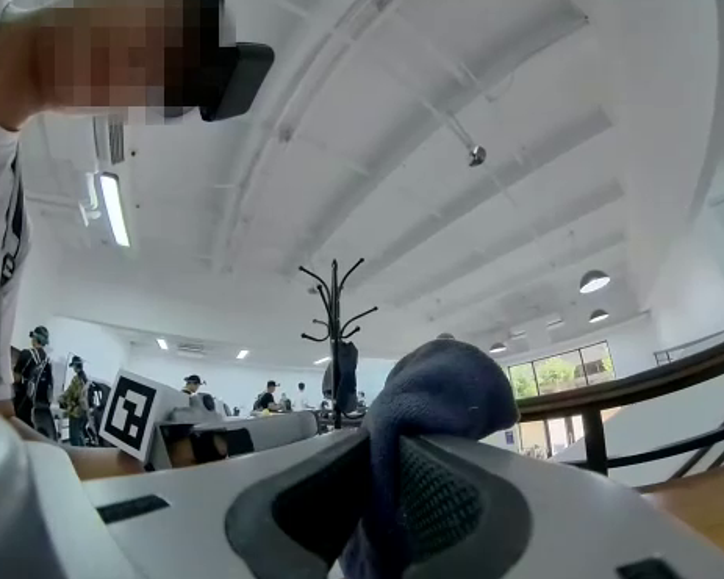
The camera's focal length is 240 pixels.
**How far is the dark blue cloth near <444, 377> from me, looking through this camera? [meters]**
0.101m

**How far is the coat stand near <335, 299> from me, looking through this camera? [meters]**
1.316m

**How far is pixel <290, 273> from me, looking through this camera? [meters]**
5.165m

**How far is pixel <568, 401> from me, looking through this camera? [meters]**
0.544m

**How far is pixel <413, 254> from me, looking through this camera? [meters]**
4.940m

